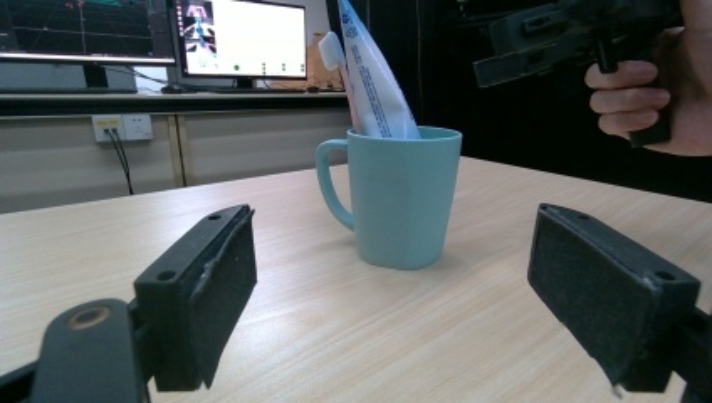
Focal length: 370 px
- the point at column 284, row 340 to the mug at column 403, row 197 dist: 5 in
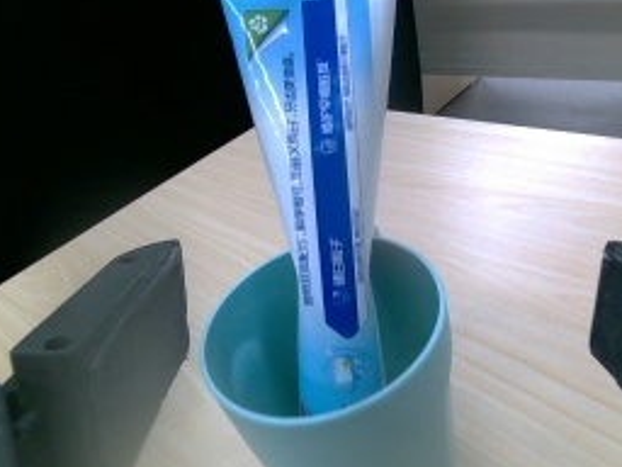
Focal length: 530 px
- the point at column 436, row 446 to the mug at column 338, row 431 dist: 2 in
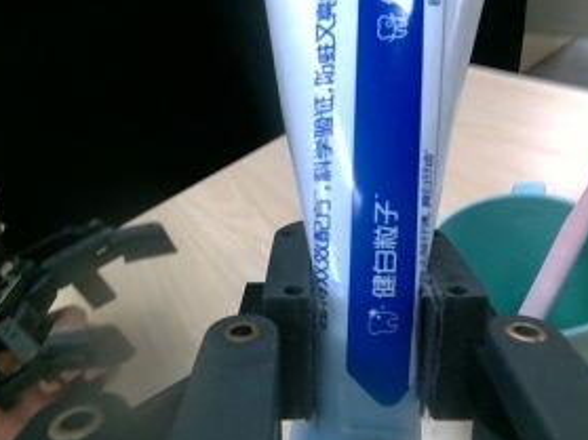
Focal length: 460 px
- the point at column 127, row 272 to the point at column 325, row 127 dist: 16 in
